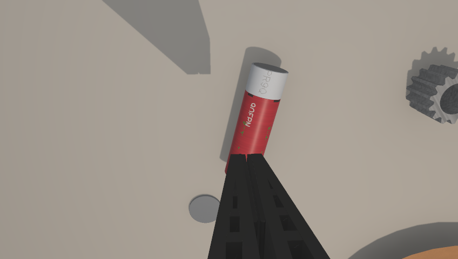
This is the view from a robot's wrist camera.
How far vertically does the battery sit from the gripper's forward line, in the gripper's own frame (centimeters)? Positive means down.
-0.9
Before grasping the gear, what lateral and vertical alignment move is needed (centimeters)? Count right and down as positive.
[10.9, -1.7]
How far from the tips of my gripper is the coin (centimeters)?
10.4
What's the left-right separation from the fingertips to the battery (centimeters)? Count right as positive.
1.1
